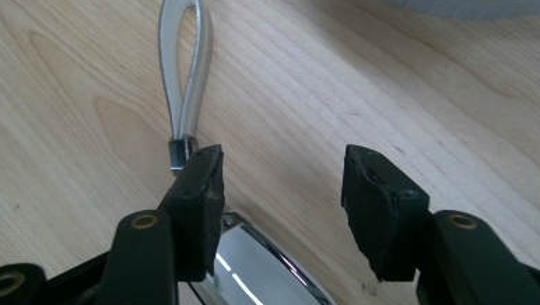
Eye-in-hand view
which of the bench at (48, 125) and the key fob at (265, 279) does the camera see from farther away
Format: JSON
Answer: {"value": "bench"}
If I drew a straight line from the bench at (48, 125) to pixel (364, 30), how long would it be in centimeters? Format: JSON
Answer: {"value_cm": 16.8}
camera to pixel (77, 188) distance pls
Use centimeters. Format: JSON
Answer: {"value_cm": 15.1}
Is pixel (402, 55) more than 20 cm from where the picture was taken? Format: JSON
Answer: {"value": false}
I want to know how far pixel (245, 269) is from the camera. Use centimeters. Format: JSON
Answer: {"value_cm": 12.6}
